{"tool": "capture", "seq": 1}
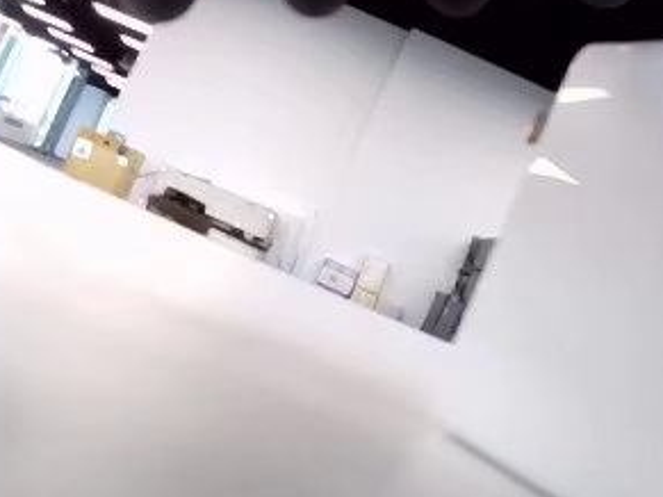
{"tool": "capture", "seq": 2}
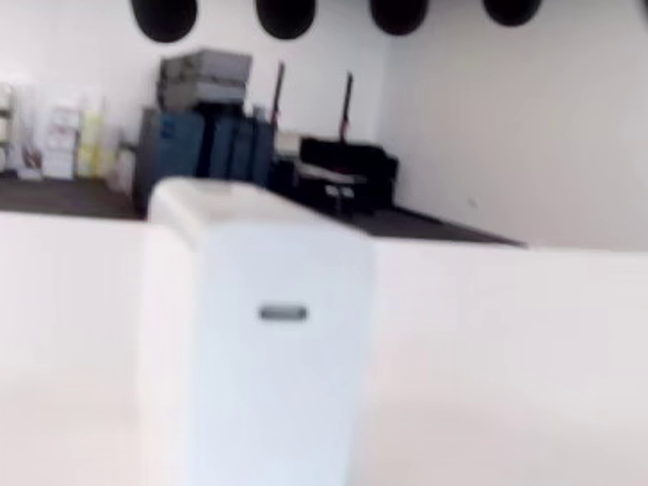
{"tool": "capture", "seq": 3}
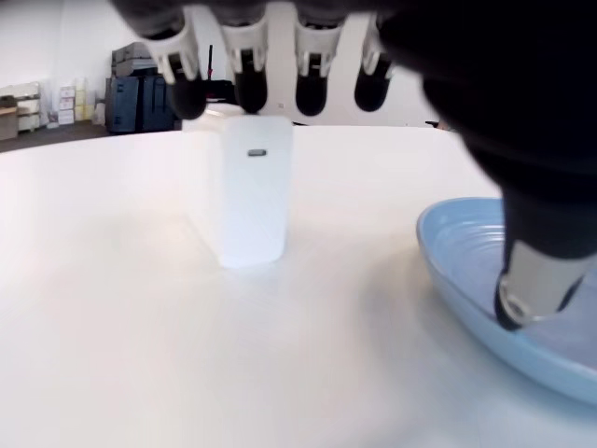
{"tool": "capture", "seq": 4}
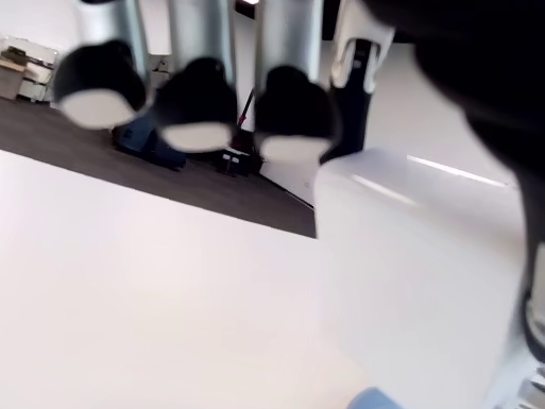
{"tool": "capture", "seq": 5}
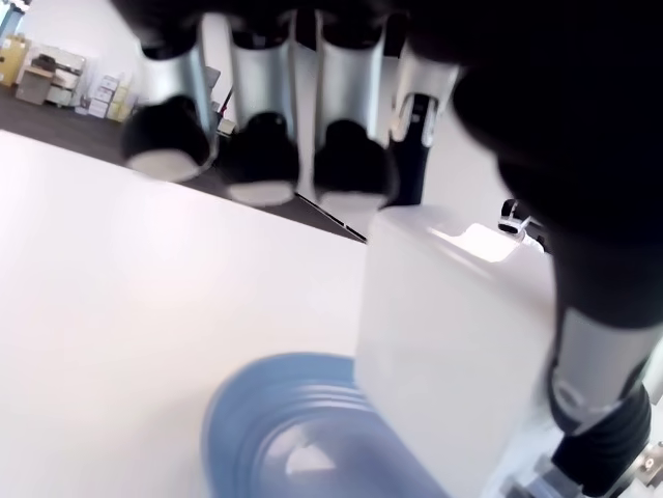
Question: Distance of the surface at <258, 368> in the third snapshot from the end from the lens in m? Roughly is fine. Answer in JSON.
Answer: {"estimate_m": 0.1}

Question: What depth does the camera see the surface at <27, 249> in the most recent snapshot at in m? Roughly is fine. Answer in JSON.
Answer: {"estimate_m": 0.2}

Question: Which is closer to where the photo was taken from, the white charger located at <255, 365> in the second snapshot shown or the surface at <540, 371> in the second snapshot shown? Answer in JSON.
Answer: {"estimate": "white charger located at <255, 365> in the second snapshot shown"}

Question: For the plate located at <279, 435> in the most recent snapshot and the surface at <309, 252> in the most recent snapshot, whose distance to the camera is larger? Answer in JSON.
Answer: {"estimate": "surface at <309, 252> in the most recent snapshot"}

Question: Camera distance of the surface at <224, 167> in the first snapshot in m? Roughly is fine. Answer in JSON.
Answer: {"estimate_m": 6.3}

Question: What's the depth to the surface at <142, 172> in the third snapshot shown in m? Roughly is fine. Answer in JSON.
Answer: {"estimate_m": 0.3}

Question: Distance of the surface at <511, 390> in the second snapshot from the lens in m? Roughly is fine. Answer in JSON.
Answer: {"estimate_m": 0.2}

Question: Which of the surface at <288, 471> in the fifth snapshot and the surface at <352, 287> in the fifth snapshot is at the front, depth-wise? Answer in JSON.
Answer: {"estimate": "surface at <288, 471> in the fifth snapshot"}

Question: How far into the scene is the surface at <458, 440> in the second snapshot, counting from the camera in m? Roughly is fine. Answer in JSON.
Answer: {"estimate_m": 0.2}

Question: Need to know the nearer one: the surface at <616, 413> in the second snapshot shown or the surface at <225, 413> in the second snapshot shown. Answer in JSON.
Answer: {"estimate": "surface at <225, 413> in the second snapshot shown"}

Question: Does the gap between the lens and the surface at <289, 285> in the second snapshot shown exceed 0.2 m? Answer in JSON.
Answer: {"estimate": false}

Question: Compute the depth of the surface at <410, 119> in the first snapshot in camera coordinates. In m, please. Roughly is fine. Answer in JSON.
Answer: {"estimate_m": 6.2}

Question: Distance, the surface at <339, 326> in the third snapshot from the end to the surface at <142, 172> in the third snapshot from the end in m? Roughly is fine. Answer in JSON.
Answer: {"estimate_m": 0.2}

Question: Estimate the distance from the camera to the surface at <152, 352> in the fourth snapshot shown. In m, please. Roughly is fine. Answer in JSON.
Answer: {"estimate_m": 0.2}

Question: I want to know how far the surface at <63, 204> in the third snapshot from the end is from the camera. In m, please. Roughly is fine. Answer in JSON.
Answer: {"estimate_m": 0.2}

